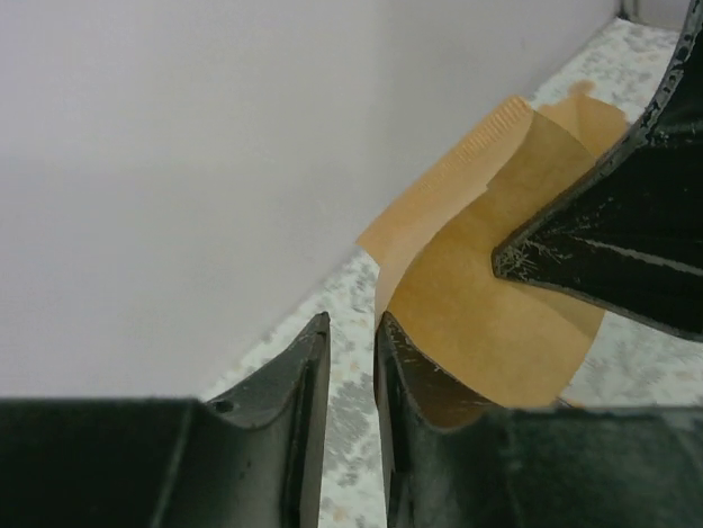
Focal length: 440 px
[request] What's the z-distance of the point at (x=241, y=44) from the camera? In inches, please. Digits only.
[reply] 19.3
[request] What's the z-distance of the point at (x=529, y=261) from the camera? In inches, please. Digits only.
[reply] 6.8
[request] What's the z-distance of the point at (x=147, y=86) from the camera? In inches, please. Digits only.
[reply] 18.3
